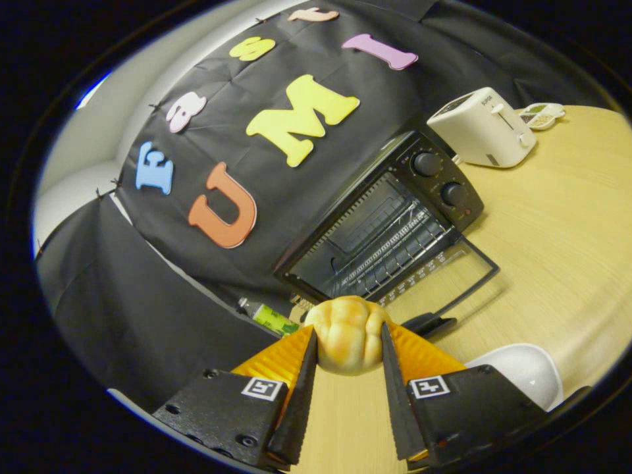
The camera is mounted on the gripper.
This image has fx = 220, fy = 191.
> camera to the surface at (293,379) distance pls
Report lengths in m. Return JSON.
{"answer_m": 0.074}
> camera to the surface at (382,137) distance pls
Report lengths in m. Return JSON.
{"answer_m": 0.590}
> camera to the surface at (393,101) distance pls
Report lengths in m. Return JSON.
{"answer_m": 0.540}
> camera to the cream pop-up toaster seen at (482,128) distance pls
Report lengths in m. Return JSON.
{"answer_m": 0.231}
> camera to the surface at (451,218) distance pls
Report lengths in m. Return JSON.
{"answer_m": 0.269}
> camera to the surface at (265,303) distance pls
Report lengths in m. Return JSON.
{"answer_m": 0.892}
